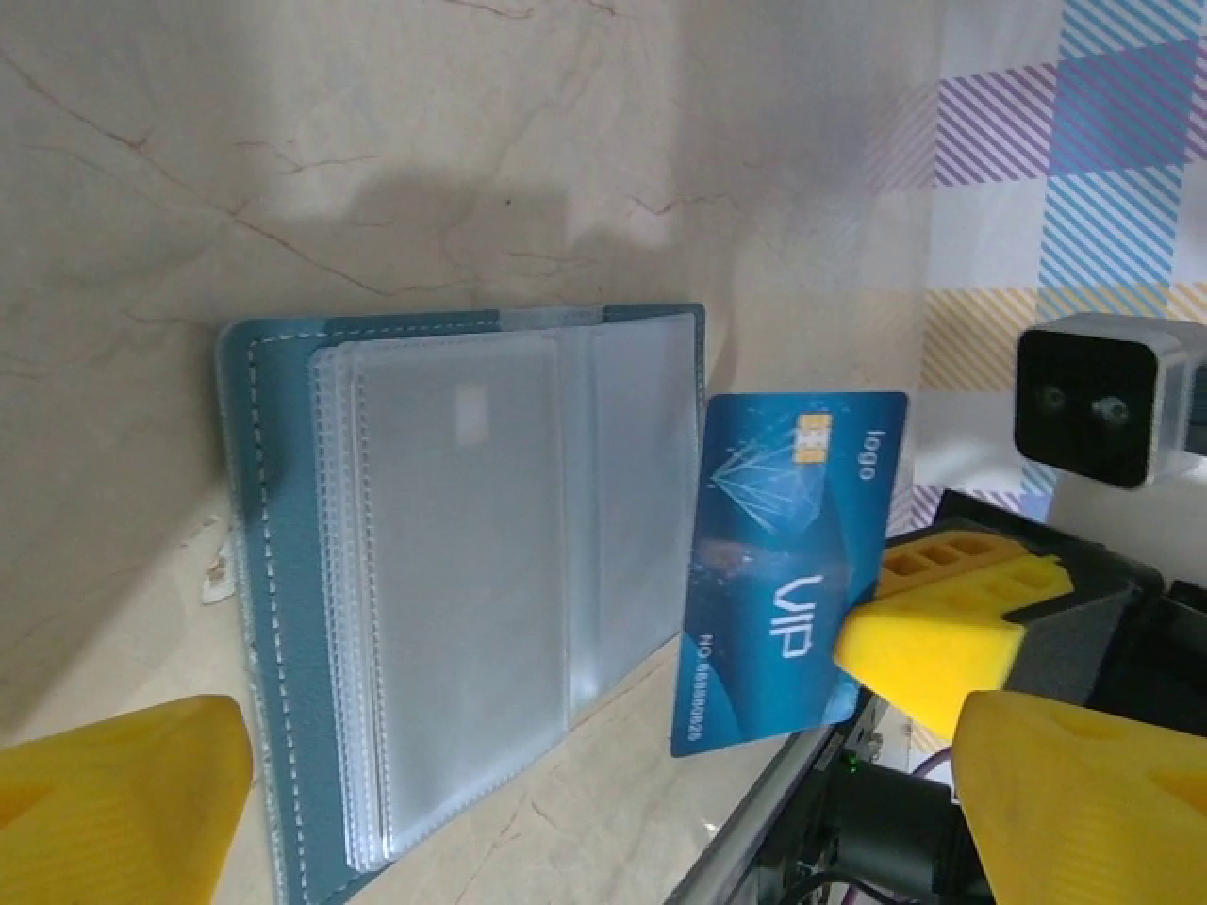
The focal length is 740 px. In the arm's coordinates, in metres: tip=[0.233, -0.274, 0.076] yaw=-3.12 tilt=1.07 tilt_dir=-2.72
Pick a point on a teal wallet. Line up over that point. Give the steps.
Teal wallet: pixel (453, 585)
Spot straight below the gripper: (327, 658)
Offset right in the picture ~ 0.026 m
Offset up in the picture ~ 0.006 m
Picture right, in the arm's axes = (cos(yaw), sin(yaw)) = (cos(-3.12), sin(-3.12)) = (-1.000, -0.022)
Picture up, in the arm's axes = (-sin(yaw), cos(yaw)) = (0.022, -1.000)
Move = offset right * picture right + offset up * picture up = 0.026 * (-1.000, -0.022) + 0.006 * (0.022, -1.000) = (-0.026, -0.007) m
Goal = tip + move = (0.233, -0.274) + (-0.026, -0.007) = (0.207, -0.281) m
Length of the move = sqrt((-0.026)**2 + (-0.007)**2) = 0.027 m
Already lined up (within 0.02 m)? 0.027 >= 0.02, so no
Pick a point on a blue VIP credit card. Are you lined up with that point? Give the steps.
Blue VIP credit card: pixel (793, 566)
Spot straight below the gripper: (327, 658)
Offset right in the picture ~ 0.083 m
Offset up in the picture ~ 0.003 m
Picture right, in the arm's axes = (cos(yaw), sin(yaw)) = (cos(-3.12), sin(-3.12)) = (-1.000, -0.022)
Picture up, in the arm's axes = (-sin(yaw), cos(yaw)) = (0.022, -1.000)
Move = offset right * picture right + offset up * picture up = 0.083 * (-1.000, -0.022) + 0.003 * (0.022, -1.000) = (-0.083, -0.005) m
Goal = tip + move = (0.233, -0.274) + (-0.083, -0.005) = (0.150, -0.279) m
Length of the move = sqrt((-0.083)**2 + (-0.005)**2) = 0.083 m
Lined up (within 0.02 m)? 0.083 >= 0.02, so no
